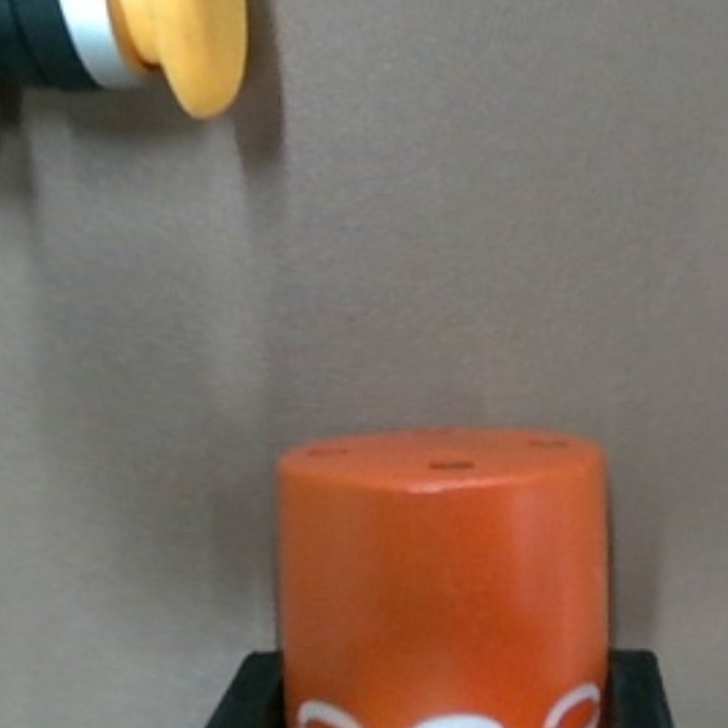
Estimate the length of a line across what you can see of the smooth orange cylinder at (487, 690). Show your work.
True size ≈ 4.1 cm
Opposite edges: (288, 694), (604, 689)
Size in pixels = √((604 − 288)² + (694 − 689)²) = 316 px
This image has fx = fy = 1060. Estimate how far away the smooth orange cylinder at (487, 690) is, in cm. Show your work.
Depth = focal length × true size / size in pixels = 1060 × 4.1 / 316 = 13.8 cm
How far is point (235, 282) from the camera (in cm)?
16.4
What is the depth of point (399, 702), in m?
0.127
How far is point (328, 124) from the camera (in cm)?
16.6
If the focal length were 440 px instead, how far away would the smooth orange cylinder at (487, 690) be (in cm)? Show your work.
Depth = focal length × true size / size in pixels = 440 × 4.1 / 316 = 5.7 cm
